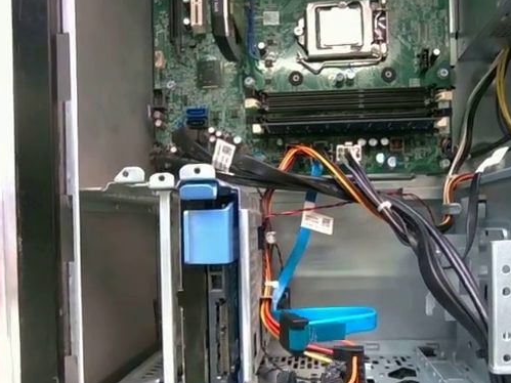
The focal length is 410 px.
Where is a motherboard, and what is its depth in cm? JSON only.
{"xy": [336, 67], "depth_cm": 32.9}
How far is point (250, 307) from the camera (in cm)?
21.1
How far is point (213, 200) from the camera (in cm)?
20.3
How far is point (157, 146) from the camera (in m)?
0.33
